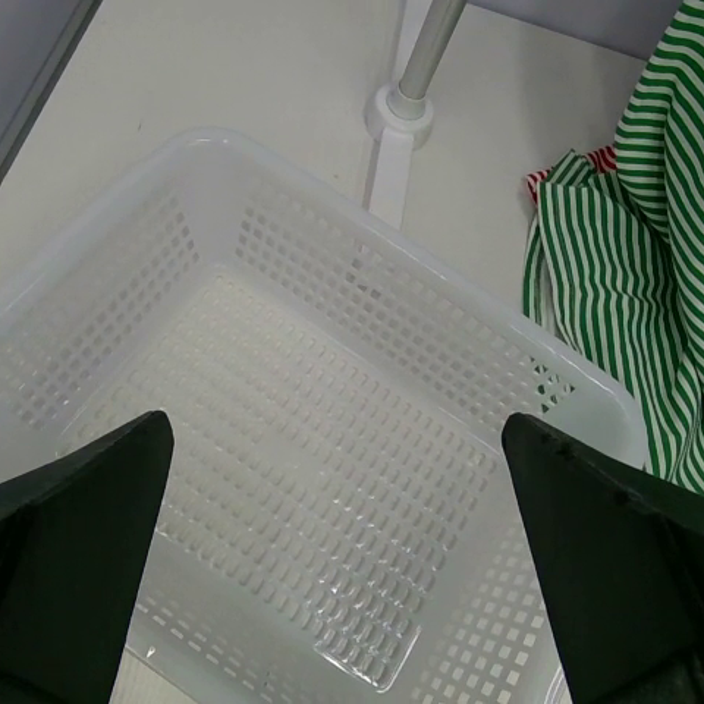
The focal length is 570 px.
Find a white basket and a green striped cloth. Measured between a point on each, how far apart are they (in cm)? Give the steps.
White basket: pixel (339, 558), depth ≈ 37.7 cm
Green striped cloth: pixel (651, 301), depth ≈ 47.8 cm
Offset across the image ≈ 31.7 cm
Depth offset = 47.8 − 37.7 = 10.1 cm
Distance = √(offset across the image² + depth offset²) = √(31.7² + 10.1²) = 33.3 cm
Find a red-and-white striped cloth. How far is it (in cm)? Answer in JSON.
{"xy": [603, 157], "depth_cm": 55.5}
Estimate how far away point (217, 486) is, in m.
0.381
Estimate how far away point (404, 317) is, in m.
0.387
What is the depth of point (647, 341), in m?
0.462
